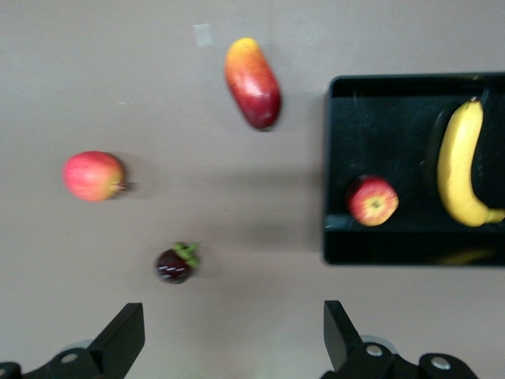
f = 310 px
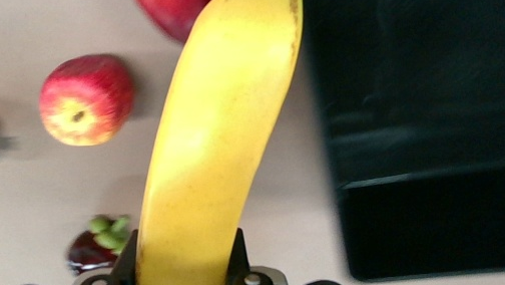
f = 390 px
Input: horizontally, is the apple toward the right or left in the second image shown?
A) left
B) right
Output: A)
